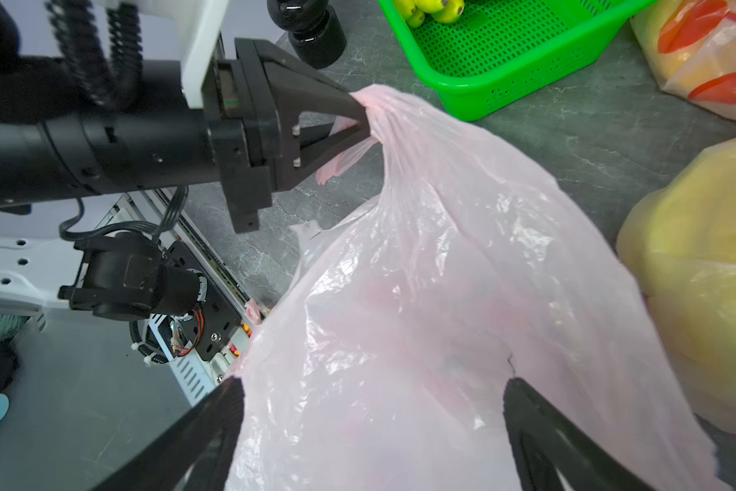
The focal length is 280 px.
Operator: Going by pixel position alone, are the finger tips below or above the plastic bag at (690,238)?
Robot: below
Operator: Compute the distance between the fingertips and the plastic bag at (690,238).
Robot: 252 mm
